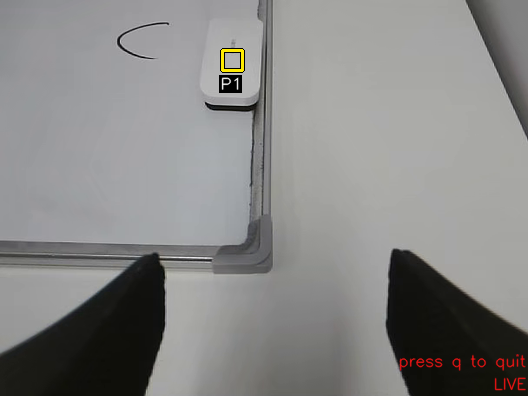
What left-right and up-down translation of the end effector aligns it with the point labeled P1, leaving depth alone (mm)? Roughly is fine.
left 39 and up 13
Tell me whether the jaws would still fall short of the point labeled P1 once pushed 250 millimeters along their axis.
Yep
